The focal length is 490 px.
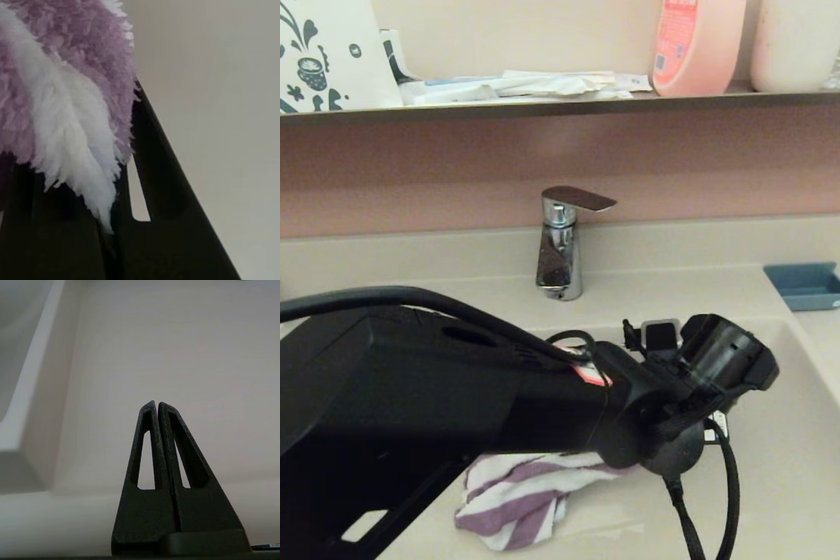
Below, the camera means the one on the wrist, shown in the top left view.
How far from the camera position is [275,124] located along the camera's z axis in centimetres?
18.1

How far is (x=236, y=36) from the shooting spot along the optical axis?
171mm

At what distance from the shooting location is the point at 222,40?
0.170 meters

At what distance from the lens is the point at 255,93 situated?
0.177 metres

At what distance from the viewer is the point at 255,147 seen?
0.181 metres

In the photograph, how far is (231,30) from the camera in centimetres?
17.0

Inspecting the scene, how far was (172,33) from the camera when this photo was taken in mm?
164

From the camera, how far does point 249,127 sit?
0.179 meters

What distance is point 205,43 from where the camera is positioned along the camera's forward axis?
16.8 centimetres
